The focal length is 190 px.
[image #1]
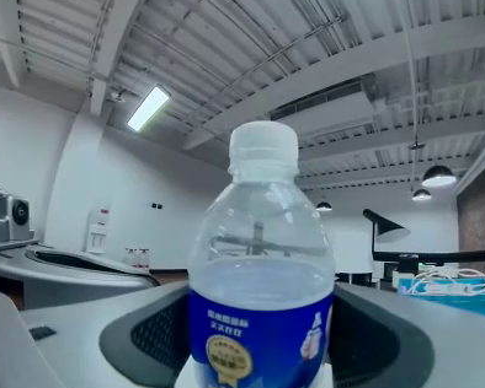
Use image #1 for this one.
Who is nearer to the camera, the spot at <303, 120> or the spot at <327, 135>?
the spot at <303, 120>
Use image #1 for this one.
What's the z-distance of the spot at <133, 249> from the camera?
around 2.96 meters
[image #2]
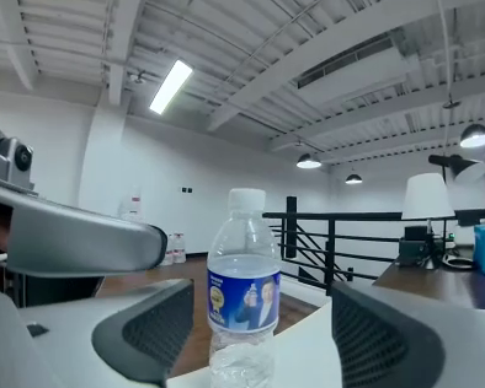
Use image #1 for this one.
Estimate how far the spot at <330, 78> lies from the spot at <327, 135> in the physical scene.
around 1.56 meters
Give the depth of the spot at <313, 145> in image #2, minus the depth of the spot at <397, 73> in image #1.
3.13 meters
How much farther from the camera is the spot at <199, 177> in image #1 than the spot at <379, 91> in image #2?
1.78 meters
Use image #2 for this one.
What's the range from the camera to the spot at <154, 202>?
around 3.08 meters
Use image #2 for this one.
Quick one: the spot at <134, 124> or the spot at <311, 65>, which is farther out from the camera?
the spot at <134, 124>
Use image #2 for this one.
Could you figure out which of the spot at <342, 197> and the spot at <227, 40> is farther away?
the spot at <342, 197>
